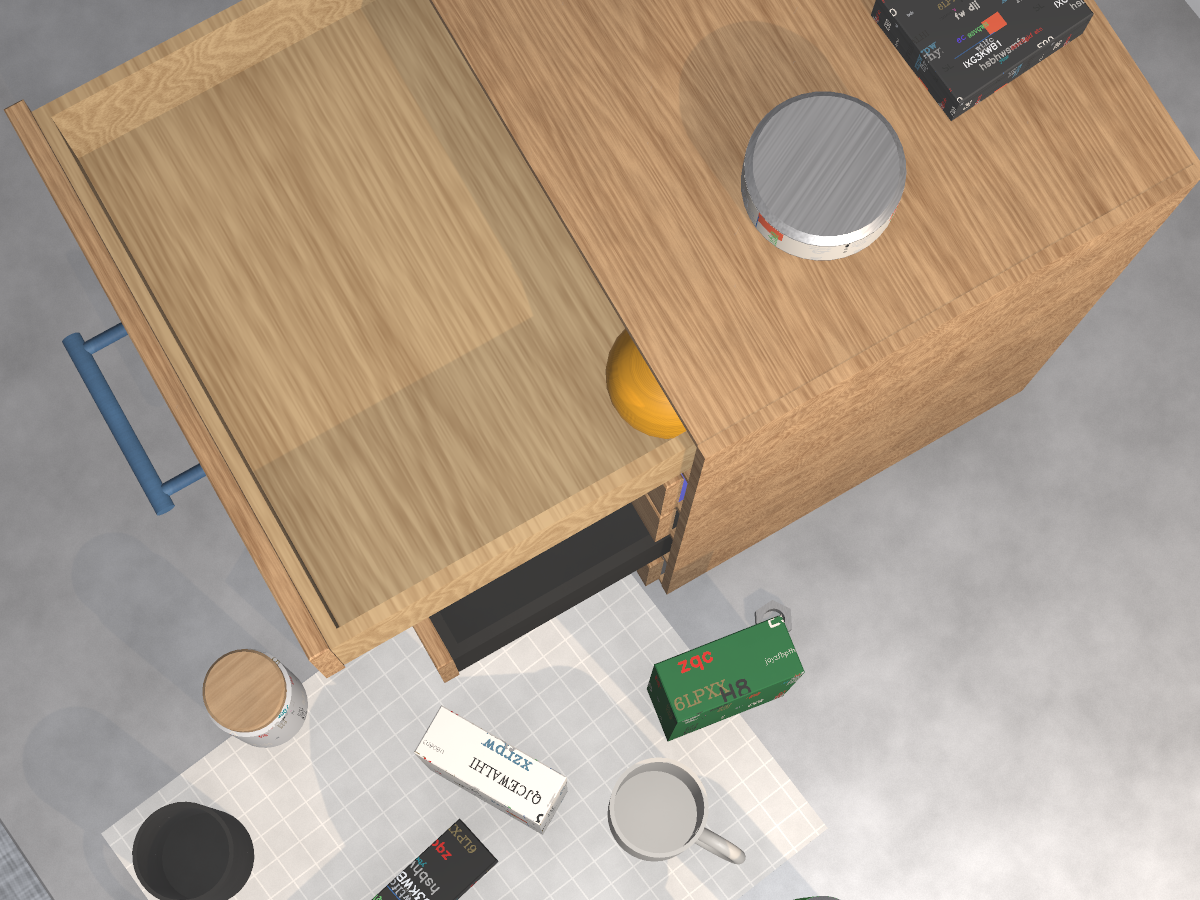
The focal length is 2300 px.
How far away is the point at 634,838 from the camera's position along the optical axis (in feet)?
5.444

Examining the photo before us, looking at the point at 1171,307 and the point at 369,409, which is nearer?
the point at 369,409

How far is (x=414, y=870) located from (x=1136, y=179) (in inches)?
28.20

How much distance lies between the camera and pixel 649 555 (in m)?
1.558

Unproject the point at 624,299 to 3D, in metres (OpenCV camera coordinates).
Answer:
(0.013, -0.080, 1.219)

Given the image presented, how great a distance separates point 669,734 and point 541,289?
0.435 meters

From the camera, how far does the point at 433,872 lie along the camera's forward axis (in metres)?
1.614

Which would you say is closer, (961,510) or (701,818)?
(701,818)

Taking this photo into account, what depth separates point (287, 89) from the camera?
1.343 m

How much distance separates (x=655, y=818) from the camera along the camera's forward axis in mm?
1662

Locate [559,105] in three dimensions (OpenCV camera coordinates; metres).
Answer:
(-0.022, -0.186, 1.241)

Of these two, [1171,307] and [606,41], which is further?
[1171,307]

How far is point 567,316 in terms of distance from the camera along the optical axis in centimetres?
131.7

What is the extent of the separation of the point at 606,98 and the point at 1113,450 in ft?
2.119

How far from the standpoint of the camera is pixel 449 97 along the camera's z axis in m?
1.343

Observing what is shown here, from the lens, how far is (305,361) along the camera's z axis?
1.310m

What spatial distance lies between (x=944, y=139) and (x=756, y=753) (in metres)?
0.590
